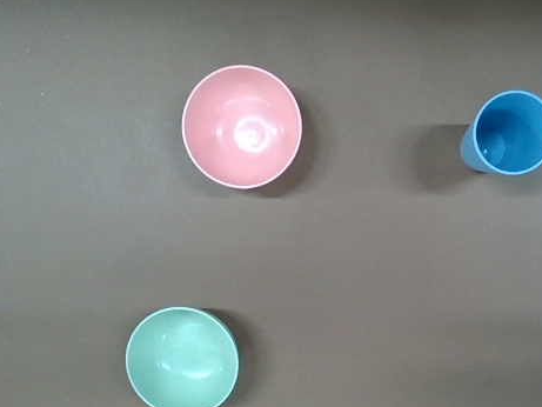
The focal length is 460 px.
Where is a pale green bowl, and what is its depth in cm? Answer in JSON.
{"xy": [181, 361], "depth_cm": 58.0}
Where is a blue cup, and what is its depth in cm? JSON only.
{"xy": [512, 133], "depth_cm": 52.8}
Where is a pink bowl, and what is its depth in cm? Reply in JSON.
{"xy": [242, 125], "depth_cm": 55.0}
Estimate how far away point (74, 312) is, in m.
0.587
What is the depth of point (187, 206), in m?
0.571
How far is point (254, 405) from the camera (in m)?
0.594
